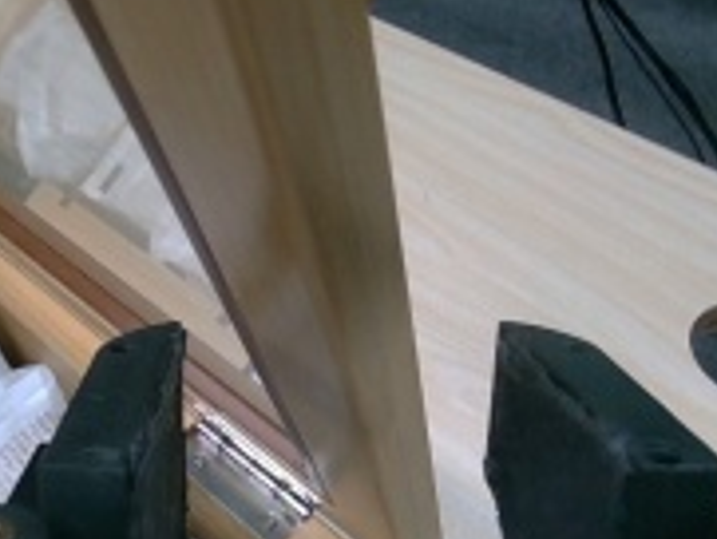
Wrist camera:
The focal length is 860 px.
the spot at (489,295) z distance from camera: 35 centimeters
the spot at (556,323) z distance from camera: 34 centimeters
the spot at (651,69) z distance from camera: 156 centimeters
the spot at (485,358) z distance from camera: 33 centimeters
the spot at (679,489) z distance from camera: 7 centimeters
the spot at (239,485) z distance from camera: 20 centimeters
